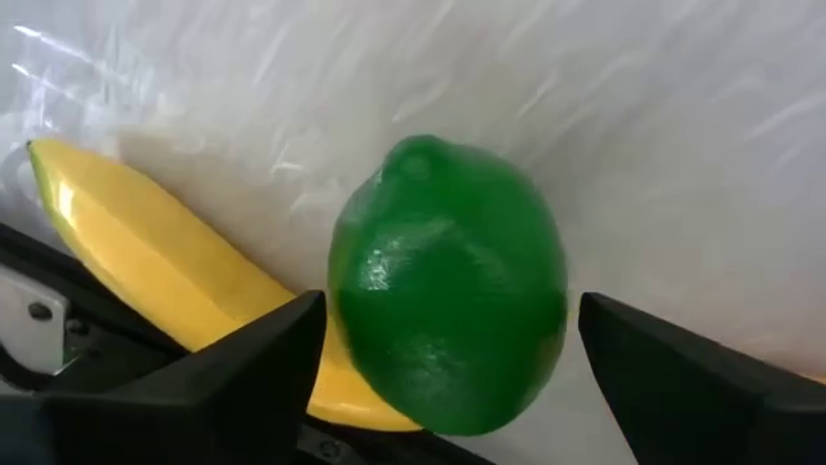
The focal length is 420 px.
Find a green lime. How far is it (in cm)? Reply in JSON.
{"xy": [445, 304], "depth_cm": 9.7}
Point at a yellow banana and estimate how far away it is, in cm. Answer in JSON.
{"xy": [142, 246], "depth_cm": 13.8}
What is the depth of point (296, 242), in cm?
16.3
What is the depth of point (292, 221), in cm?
15.9
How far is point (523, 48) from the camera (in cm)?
12.0
